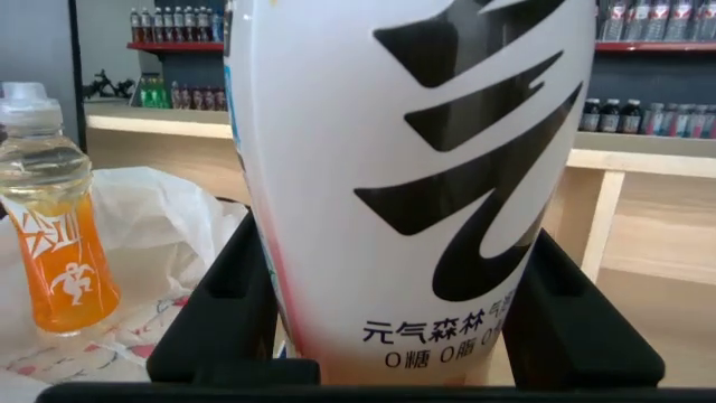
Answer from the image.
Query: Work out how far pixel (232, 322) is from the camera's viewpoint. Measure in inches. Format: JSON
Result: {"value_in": 2.8}
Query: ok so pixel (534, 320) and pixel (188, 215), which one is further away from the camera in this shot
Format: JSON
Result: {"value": "pixel (188, 215)"}
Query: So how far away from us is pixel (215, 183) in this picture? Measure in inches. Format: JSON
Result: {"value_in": 25.1}
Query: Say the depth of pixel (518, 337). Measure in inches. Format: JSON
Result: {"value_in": 3.4}
